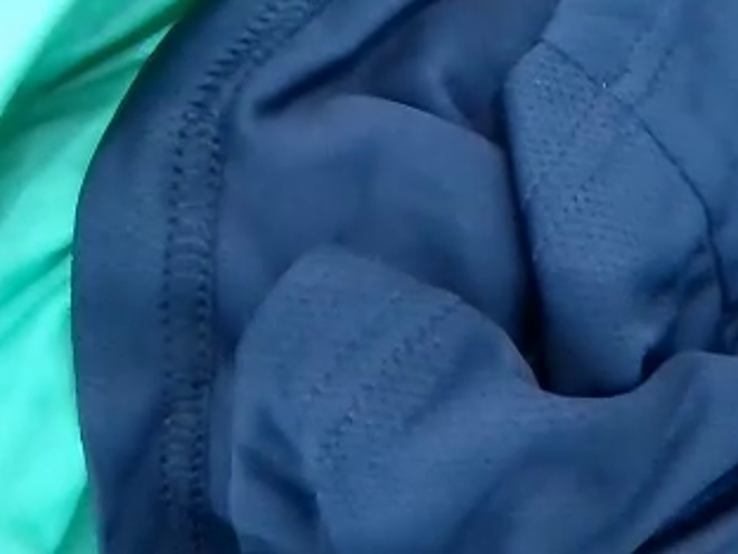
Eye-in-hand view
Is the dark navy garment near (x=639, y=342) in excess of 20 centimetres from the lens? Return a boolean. false
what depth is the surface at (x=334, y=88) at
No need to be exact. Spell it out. thirteen centimetres
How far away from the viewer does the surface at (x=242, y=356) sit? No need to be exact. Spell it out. twelve centimetres
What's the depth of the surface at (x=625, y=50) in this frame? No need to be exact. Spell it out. fourteen centimetres
